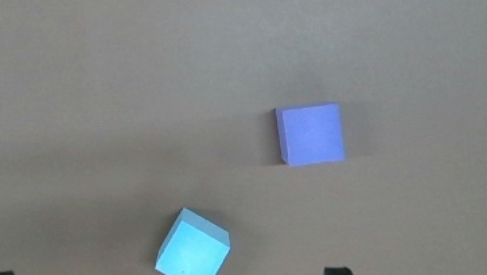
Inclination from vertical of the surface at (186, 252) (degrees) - 90°
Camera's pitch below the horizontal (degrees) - 82°
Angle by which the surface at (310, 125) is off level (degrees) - 2°
